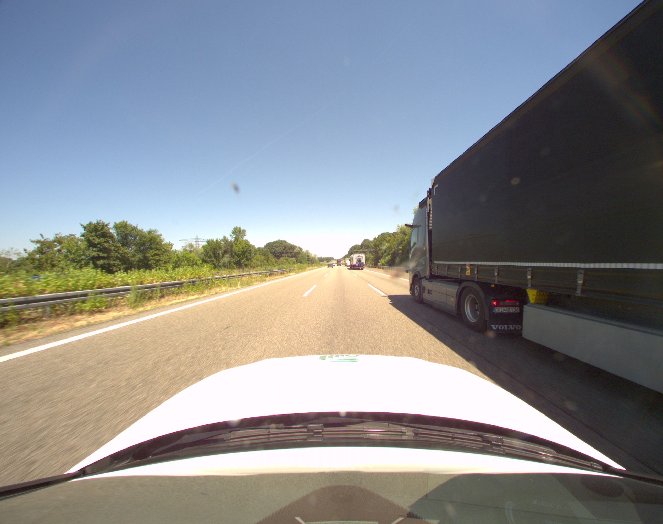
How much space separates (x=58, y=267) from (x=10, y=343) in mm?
40791

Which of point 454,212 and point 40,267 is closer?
point 454,212

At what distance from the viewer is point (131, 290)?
9685 millimetres

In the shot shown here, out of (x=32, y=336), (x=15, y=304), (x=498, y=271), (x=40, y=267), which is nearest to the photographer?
(x=498, y=271)

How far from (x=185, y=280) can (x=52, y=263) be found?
31.5 m

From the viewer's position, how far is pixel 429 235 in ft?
26.6

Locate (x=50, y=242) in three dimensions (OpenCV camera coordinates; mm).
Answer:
(-36003, -2295, 31254)

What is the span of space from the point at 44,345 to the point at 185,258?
53543mm

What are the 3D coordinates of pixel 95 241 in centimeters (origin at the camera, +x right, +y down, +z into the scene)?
(-3046, -238, 3144)

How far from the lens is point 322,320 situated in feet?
21.9

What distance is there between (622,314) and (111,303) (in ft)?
38.9

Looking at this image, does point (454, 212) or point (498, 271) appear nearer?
point (498, 271)

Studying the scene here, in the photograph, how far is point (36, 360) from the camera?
13.3ft

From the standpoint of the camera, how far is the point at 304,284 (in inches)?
745

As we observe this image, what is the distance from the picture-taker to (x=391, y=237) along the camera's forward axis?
5834cm

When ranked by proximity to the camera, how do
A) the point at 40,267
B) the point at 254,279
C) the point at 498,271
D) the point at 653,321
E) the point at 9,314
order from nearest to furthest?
the point at 653,321 → the point at 498,271 → the point at 9,314 → the point at 254,279 → the point at 40,267

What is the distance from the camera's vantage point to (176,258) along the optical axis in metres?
49.4

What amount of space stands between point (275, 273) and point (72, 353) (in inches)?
1049

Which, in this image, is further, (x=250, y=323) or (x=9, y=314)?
(x=9, y=314)

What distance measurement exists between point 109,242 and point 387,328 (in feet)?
141

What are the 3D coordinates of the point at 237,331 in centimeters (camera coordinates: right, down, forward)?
(-225, 160, 567)

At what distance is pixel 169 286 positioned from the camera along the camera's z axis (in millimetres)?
11785

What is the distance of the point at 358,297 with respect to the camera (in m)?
10.9
